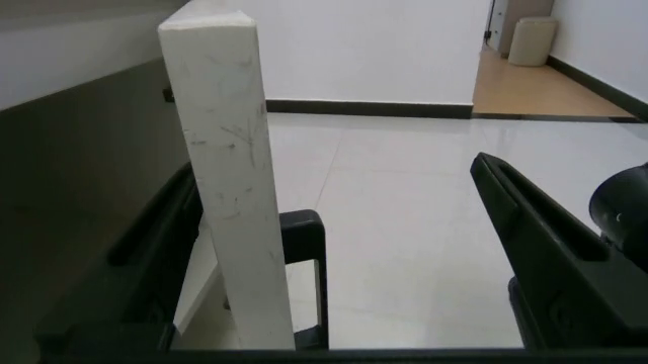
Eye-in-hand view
Tell me how far into the scene point <510, 119> sits, measured from the camera. A rough figure will do. Spell it out.
one hundred eighty-seven centimetres
How far away from the viewer does point <395, 53> sit? A rough figure will do. Spell it out.
one hundred eighty-two centimetres
please estimate depth for point <623, 20>
A rough figure will do. Spell it out.
two hundred one centimetres
What's the distance to point <55, 30> from the camera position? A rough figure will do. Spell it out.
twenty-four centimetres
Point <574, 38> and point <322, 117>: which is further from the camera?
point <574, 38>
